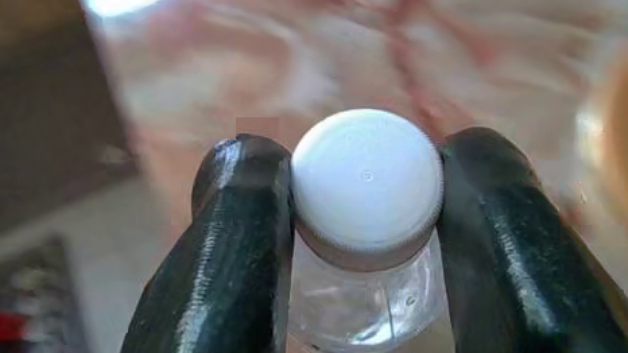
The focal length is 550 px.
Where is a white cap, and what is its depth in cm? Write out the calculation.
Location: (365, 166)
Endpoints: (367, 109), (367, 270)
Size in the image = 270 − 109 = 161 px
Actual size ≈ 2.8 cm
Distance = focal length × actual size / size in the image = 550 × 2.8 / 161 = 9.6 cm
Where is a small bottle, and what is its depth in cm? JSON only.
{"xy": [392, 191], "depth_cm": 9.2}
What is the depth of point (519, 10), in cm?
28.6
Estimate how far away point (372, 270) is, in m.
0.094
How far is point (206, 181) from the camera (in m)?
0.085
